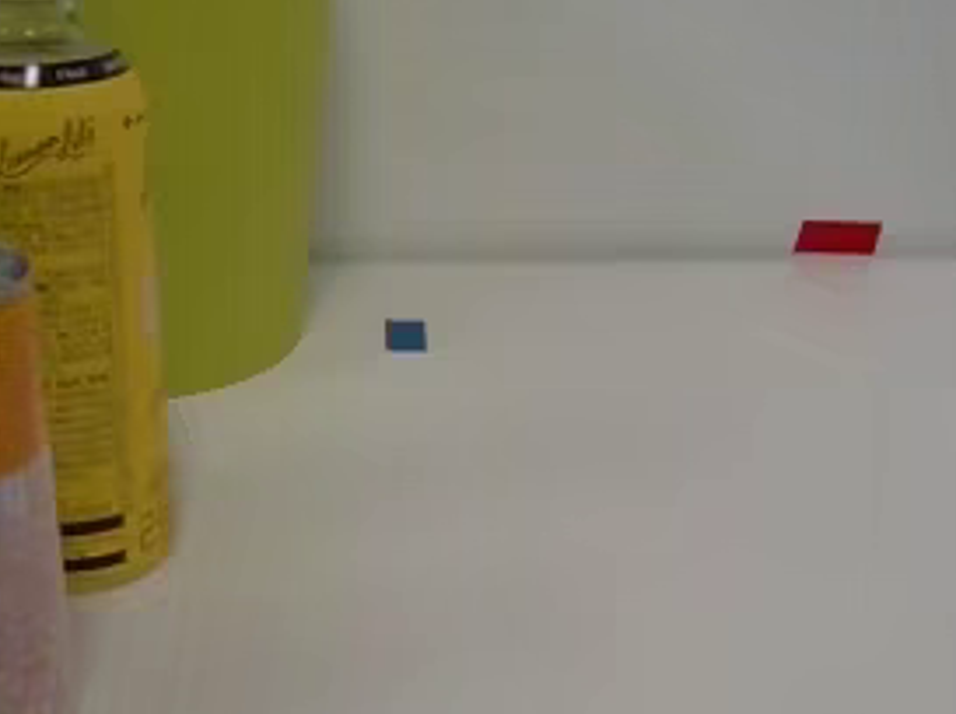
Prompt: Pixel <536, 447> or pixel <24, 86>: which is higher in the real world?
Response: pixel <24, 86>

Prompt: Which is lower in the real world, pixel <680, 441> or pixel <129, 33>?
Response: pixel <680, 441>

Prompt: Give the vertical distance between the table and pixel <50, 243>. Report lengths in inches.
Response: 4.7

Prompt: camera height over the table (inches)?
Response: 9.7

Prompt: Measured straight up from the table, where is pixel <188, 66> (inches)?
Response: 5.5

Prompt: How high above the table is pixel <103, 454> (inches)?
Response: 2.0

